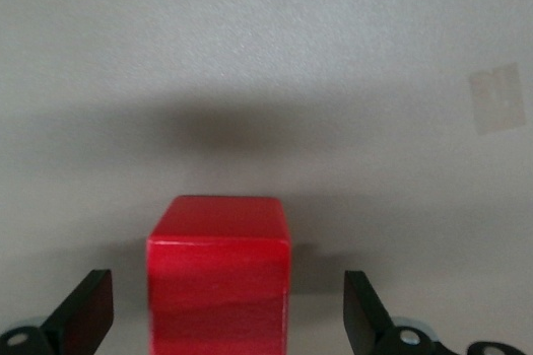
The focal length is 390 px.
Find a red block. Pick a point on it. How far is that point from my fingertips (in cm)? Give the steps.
Where the fingertips would meet: at (229, 279), depth: about 16.4 cm
Red block: at (217, 249), depth: about 13.1 cm
Forward = object depth - fingertip depth = 13.1 - 16.4 = -3.3 cm
Right of the fingertips: about -0.2 cm
Down from the fingertips: about -2.3 cm
Total distance = sqrt(forward^2 + right^2 + down^2) = sqrt((-3.3)^2 + (-0.2)^2 + (-2.3)^2) = 4.0 cm
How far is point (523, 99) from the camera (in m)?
0.176
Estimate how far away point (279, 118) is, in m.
0.176
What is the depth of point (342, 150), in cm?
17.8
